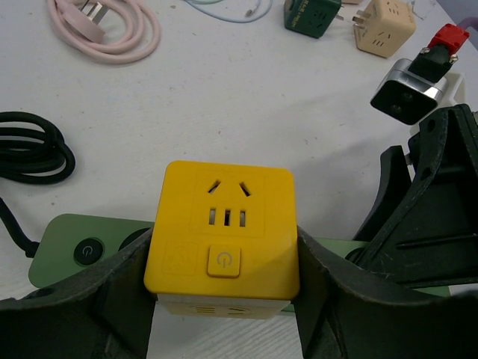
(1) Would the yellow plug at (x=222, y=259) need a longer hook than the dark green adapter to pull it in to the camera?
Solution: no
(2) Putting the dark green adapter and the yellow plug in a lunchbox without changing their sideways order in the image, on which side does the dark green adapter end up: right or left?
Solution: right
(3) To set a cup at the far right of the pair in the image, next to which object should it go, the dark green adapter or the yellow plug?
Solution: the dark green adapter
